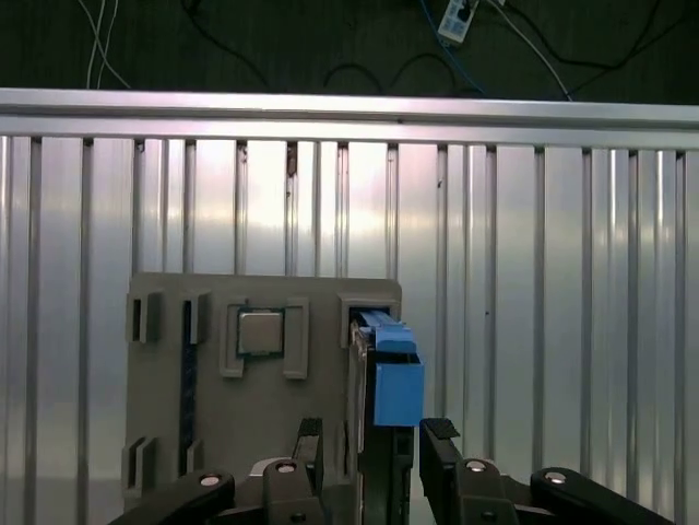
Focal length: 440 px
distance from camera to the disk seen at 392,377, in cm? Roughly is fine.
Roughly 18 cm.
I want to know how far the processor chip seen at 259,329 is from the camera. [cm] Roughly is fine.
Roughly 32 cm.
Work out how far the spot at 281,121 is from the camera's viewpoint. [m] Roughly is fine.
Roughly 0.34 m.
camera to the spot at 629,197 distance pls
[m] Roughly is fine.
Roughly 0.36 m.
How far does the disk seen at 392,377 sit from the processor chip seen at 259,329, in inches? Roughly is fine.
Roughly 6 in.
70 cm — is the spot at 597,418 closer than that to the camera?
Yes.
